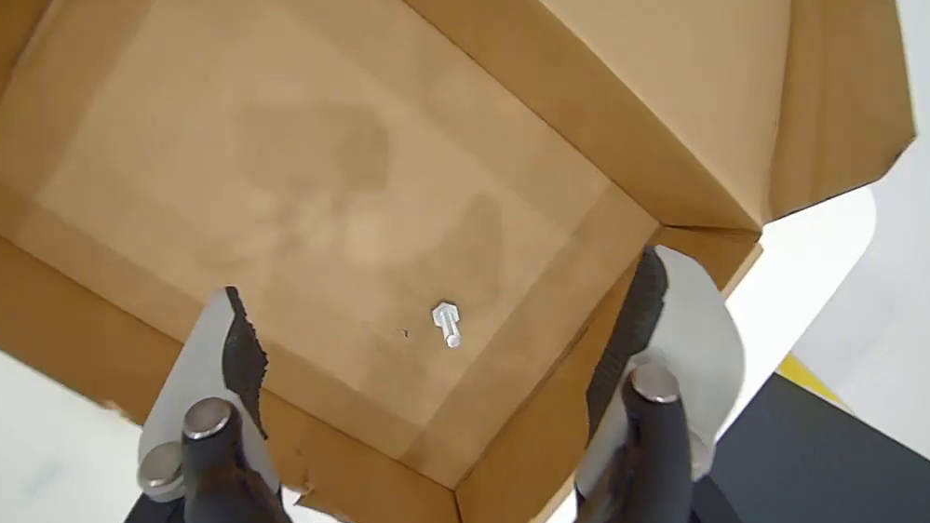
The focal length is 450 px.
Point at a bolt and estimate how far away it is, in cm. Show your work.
Location: (445, 321)
Edge pixels: (445, 300), (447, 346)
Size in the image = √((447 - 445)² + (346 - 300)²) = 46 px
Real size ≈ 2.6 cm
Distance from the camera = focal length × real size / size in the image = 450 × 2.6 / 46 = 25.4 cm
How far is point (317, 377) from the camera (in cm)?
24.5
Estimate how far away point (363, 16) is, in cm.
20.7
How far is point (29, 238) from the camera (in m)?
0.209
